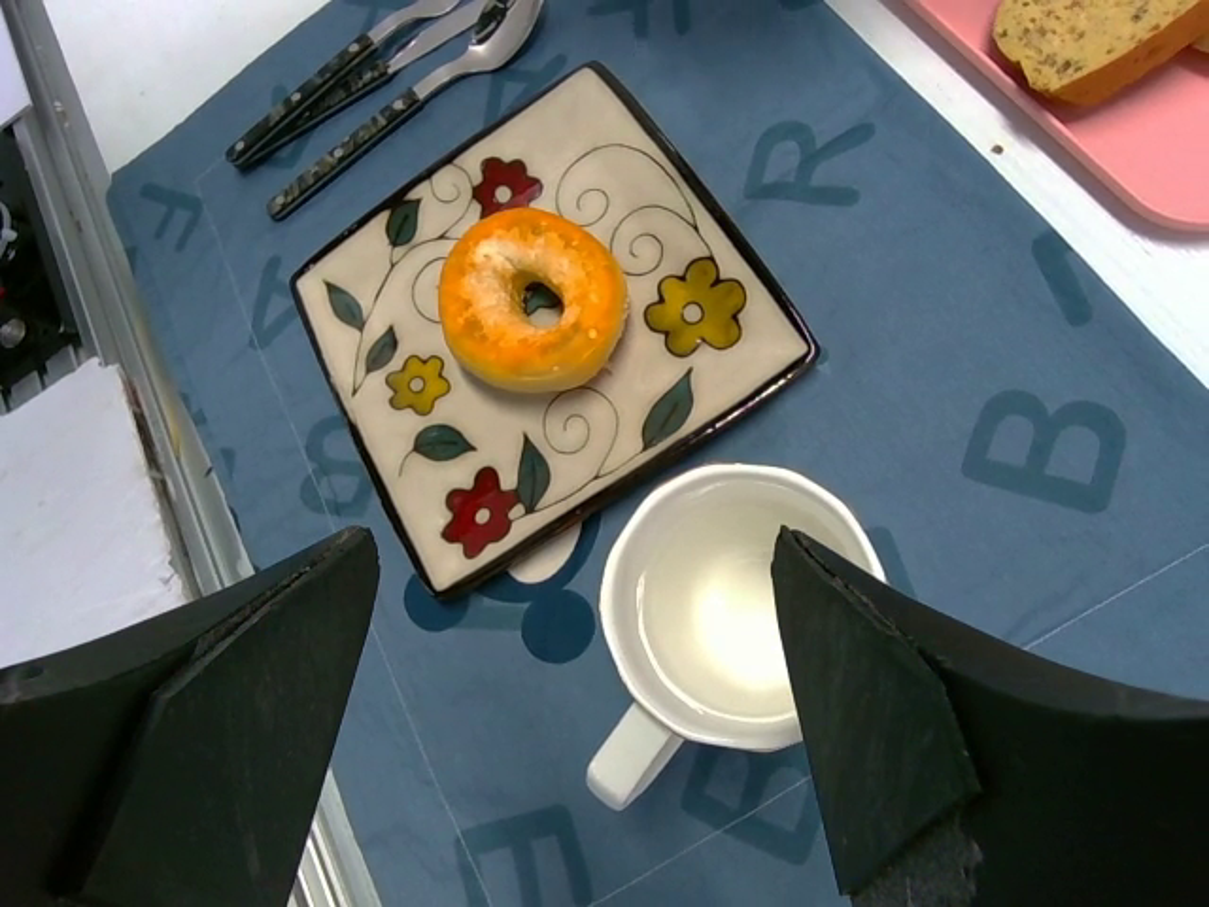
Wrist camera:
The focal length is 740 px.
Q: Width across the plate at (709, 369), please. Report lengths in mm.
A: 214 millimeters
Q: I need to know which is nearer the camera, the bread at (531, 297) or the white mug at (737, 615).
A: the white mug
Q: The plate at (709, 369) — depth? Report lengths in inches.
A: 13 inches
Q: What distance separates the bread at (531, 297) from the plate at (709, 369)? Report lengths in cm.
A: 10 centimeters
